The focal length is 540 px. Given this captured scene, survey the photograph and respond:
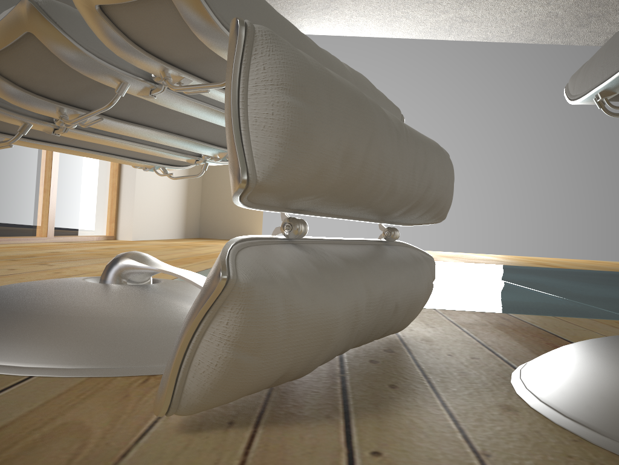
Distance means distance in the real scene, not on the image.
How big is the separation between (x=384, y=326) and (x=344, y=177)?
0.27m

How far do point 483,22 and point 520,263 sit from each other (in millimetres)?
2891

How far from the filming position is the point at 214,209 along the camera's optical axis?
20.6ft

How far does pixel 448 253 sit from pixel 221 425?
519cm

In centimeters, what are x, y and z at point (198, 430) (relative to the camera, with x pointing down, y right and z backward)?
(16, -8, -40)

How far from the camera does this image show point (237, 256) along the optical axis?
1.32ft

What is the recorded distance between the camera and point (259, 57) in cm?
37

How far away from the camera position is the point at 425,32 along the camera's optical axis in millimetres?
6037

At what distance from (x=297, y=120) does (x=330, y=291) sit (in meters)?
0.17

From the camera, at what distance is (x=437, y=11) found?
214 inches

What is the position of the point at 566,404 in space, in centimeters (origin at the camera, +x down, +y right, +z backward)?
(17, 23, -48)

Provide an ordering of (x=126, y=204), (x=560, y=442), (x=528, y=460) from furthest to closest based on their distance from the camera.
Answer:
(x=126, y=204) > (x=560, y=442) > (x=528, y=460)

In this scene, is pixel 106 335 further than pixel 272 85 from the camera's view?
Yes

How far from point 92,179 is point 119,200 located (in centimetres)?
44

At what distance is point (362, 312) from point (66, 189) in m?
3.28

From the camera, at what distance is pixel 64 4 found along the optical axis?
0.52 meters

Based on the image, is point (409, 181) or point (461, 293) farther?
point (461, 293)

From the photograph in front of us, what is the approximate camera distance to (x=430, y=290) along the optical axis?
79cm

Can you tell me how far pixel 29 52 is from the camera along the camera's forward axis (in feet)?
1.70

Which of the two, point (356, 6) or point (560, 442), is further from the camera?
point (356, 6)

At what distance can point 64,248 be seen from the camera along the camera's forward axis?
104 inches

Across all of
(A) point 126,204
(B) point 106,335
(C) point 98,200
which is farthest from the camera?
(A) point 126,204

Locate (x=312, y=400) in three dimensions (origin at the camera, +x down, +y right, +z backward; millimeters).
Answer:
(168, 3, -489)
